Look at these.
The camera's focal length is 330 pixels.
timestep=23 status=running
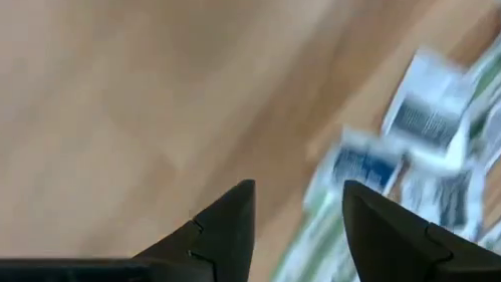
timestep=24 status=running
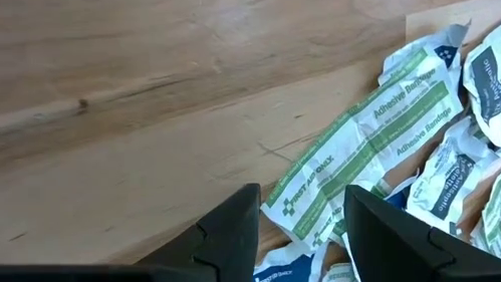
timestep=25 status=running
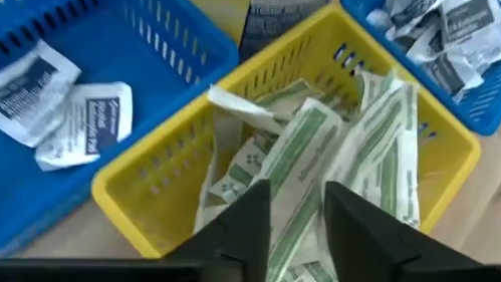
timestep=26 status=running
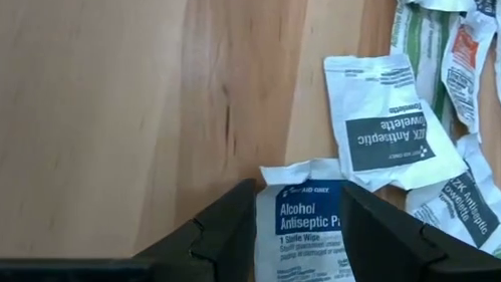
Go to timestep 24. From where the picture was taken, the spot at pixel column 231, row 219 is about 7.7 cm away.
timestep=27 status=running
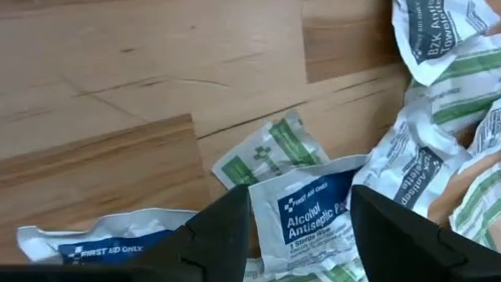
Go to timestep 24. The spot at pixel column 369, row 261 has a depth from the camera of 8.1 cm.
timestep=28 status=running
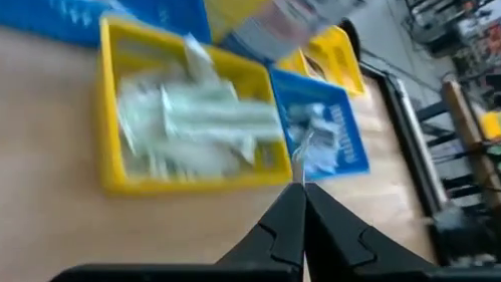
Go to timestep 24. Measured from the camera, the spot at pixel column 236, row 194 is 9.3 cm away.
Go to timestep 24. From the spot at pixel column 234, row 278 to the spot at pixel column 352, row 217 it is 4.0 cm.
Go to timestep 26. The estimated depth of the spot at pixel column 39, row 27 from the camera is 9.0 cm.
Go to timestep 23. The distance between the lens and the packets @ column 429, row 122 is 17.4 cm.
